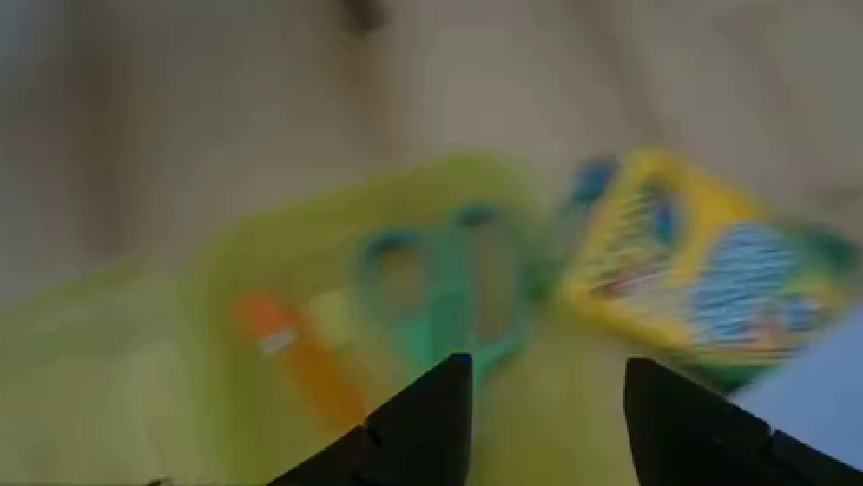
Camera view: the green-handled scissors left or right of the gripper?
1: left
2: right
1
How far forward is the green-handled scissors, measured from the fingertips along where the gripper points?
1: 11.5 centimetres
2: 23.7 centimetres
1
